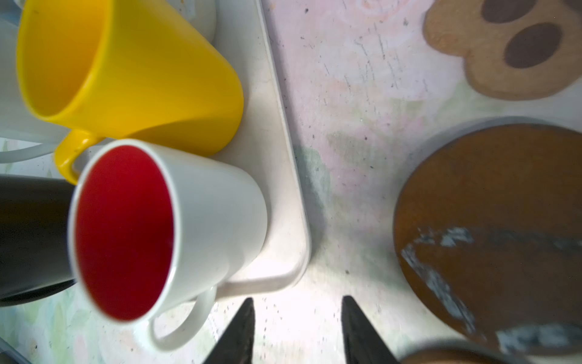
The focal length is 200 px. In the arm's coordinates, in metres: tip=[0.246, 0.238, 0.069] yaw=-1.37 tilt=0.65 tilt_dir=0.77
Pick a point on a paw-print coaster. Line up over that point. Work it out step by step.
Paw-print coaster: pixel (516, 41)
Where the gripper would land: (324, 268)
Error right in the image ≈ 0.110 m
Error up in the image ≈ 0.130 m
Image right, in the arm's axes = (cos(yaw), sin(yaw)) = (cos(-1.37), sin(-1.37)) = (0.199, -0.980)
Image up, in the arm's axes = (-sin(yaw), cos(yaw)) = (0.980, 0.199)
Move = error right × image right + error up × image up = 0.110 × (0.199, -0.980) + 0.130 × (0.980, 0.199) = (0.149, -0.082) m
New position = tip + move = (0.246, 0.238) + (0.149, -0.082) = (0.395, 0.156) m
Distance to move = √(0.149² + (-0.082)²) = 0.170 m
Lined up to begin with (within 0.02 m)? 0.170 ≥ 0.02, so no
